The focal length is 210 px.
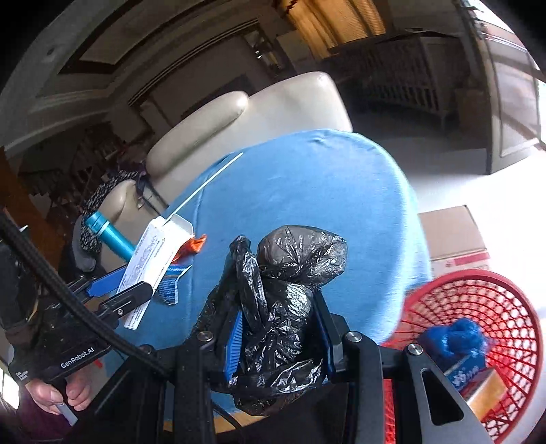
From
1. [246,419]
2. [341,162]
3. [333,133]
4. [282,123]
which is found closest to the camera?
[246,419]

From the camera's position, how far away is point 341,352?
0.235 feet

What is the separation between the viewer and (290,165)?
1.530ft

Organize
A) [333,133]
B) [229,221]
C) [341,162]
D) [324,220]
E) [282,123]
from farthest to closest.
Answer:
[282,123], [333,133], [229,221], [341,162], [324,220]

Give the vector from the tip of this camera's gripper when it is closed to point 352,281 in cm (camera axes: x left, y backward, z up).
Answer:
(-7.7, -7.5, -0.5)

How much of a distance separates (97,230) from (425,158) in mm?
1758

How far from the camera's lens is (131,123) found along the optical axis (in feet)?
11.159

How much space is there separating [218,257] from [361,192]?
0.840 ft

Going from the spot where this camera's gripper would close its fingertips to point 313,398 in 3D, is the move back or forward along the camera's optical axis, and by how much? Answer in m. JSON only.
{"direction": "forward", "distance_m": 0.020}

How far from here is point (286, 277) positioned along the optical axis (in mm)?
110

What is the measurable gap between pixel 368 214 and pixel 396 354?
0.211m

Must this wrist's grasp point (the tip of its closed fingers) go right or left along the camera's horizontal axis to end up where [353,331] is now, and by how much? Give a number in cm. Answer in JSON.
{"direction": "right", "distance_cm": 3.2}

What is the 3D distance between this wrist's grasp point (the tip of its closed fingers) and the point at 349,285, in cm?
10.5

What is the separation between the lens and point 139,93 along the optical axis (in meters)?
3.025

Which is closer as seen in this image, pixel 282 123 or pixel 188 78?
pixel 282 123

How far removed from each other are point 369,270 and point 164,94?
5.145 m

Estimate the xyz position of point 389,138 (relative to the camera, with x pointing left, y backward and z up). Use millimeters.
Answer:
(-974, -1462, 880)

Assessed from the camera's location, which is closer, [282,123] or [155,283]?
[155,283]

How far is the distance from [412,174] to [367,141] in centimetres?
99.5

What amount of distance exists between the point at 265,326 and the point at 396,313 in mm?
145

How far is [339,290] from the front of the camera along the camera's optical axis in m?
0.205

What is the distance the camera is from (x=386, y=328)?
0.528 feet

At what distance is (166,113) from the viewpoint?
11.620 feet

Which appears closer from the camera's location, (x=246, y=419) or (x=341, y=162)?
(x=246, y=419)

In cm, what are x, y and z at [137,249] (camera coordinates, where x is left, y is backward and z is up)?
(13.9, -17.6, -0.9)

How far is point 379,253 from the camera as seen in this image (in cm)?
20.9

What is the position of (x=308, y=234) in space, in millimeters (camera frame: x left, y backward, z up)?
(-19, -122, 4)
